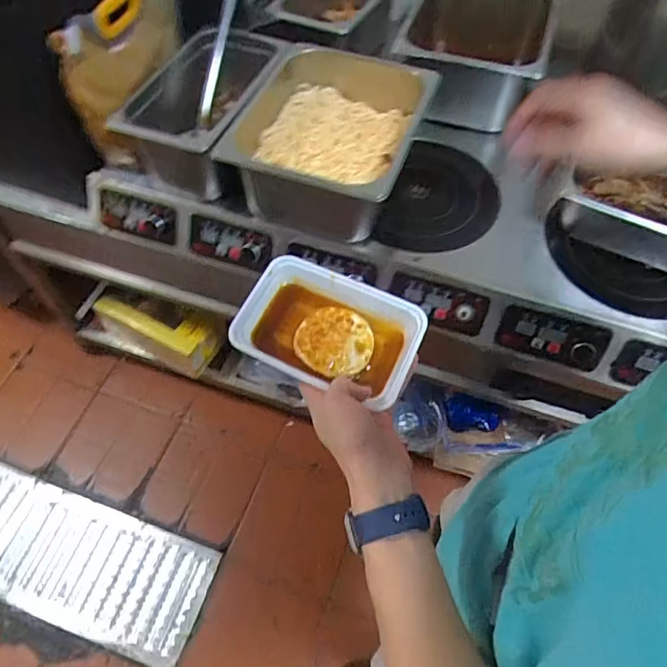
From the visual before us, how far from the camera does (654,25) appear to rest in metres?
0.78

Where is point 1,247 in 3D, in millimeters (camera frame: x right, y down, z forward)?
(-857, -222, 1323)

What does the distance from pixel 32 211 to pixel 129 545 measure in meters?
0.91

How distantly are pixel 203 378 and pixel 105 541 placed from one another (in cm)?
52.0

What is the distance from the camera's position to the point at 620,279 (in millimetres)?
844

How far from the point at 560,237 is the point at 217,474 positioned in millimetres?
1138

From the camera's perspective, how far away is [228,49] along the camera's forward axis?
0.97m

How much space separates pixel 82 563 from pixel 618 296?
4.803ft

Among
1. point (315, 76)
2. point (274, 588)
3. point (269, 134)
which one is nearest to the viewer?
point (269, 134)

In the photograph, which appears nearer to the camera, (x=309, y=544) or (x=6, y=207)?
(x=6, y=207)

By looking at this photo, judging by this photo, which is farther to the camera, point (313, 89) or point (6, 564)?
point (6, 564)

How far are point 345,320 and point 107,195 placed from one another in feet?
2.20

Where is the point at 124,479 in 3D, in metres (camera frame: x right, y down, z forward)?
(-0.611, 0.427, 1.499)

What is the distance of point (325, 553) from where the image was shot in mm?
1354

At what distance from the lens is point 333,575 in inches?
53.25

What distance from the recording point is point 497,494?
18.78 inches

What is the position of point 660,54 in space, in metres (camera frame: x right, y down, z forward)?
(0.526, -0.448, 0.825)

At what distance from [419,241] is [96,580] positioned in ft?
4.06

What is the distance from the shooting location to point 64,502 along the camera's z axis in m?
1.51

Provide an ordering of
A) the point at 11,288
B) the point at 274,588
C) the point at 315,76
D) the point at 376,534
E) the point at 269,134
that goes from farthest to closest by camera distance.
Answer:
the point at 11,288 → the point at 274,588 → the point at 315,76 → the point at 269,134 → the point at 376,534

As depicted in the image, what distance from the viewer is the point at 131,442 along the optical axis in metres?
1.55

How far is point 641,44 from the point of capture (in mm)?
787

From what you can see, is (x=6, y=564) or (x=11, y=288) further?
(x=11, y=288)
